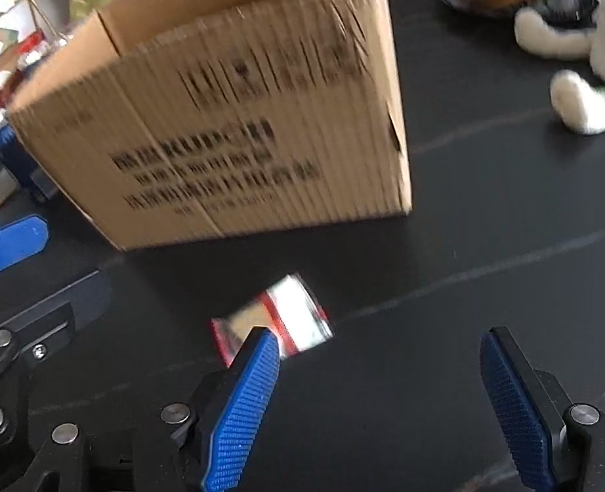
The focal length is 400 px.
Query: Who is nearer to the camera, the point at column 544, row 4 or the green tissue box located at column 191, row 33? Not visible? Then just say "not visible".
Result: not visible
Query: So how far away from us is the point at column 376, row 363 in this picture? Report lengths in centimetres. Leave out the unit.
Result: 20.3
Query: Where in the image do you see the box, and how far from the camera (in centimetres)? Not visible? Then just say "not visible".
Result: column 229, row 114, 19.3 centimeters
